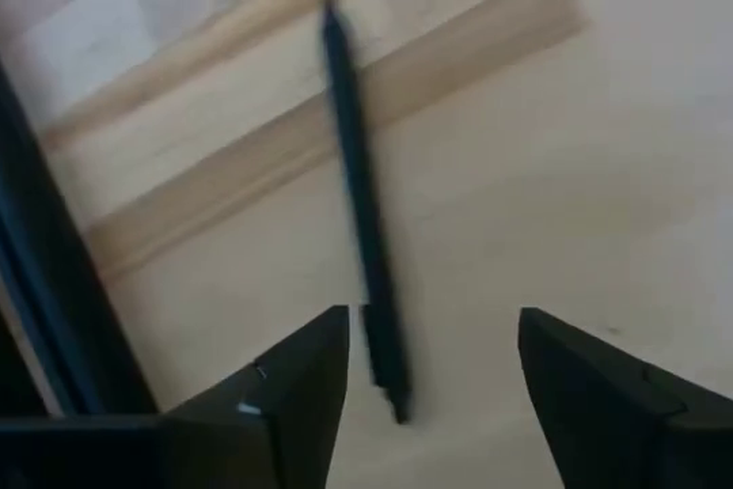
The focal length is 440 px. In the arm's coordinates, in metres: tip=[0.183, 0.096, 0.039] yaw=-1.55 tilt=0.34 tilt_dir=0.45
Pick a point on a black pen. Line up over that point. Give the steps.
Black pen: pixel (383, 330)
Going straight down, the gripper lands at: (444, 295)
Error right in the image ~ -0.023 m
Error up in the image ~ -0.014 m
Image right, in the arm's axes = (cos(yaw), sin(yaw)) = (cos(-1.55), sin(-1.55)) = (0.021, -1.000)
Image up, in the arm's axes = (-sin(yaw), cos(yaw)) = (1.000, 0.021)
Move = error right * image right + error up * image up = -0.023 * (0.021, -1.000) + (-0.014) * (1.000, 0.021) = (-0.014, 0.023) m
Target = tip + move = (0.183, 0.096) + (-0.014, 0.023) = (0.169, 0.119) m
Length of the move = sqrt((-0.014)**2 + 0.023**2) = 0.027 m
Already lined up (within 0.02 m)? 0.027 >= 0.02, so no
